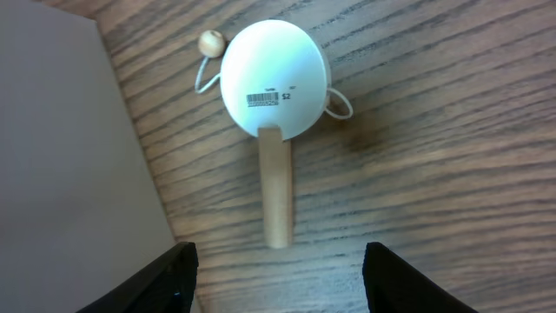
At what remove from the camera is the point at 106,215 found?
0.12 m

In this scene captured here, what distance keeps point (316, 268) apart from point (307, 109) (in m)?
0.09

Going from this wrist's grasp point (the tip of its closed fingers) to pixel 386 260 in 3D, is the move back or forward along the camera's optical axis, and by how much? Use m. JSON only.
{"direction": "back", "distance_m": 0.018}

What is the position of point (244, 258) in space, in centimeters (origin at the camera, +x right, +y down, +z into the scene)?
(-1.7, 5.8, 15.7)

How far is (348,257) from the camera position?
14.8 cm

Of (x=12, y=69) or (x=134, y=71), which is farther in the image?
(x=134, y=71)

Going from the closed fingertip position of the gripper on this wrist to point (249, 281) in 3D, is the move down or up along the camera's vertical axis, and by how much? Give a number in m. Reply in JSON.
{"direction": "down", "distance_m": 0.037}

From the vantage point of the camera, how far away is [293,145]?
0.14 meters

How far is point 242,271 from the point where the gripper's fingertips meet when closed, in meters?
0.07

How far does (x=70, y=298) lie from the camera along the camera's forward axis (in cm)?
9.5

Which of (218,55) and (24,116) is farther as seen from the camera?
(218,55)

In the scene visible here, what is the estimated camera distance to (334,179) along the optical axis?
14.0 centimetres

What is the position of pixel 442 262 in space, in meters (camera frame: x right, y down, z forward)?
(0.084, 0.054, 0.141)

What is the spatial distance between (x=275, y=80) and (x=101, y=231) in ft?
0.31

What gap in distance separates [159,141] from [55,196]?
0.191 ft

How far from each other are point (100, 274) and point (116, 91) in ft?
0.28

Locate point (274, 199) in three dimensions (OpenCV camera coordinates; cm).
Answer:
(0.0, 2.1, 13.2)

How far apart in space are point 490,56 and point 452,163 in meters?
0.05

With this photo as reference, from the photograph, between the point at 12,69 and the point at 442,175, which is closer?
the point at 12,69

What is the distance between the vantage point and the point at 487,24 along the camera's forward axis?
116 mm

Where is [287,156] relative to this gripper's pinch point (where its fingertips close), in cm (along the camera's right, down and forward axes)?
(0.5, -3.4, 3.3)

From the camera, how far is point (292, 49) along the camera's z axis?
11.3 centimetres

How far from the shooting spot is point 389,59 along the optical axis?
0.408 feet

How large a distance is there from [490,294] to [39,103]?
0.22m

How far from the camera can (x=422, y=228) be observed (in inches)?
5.45
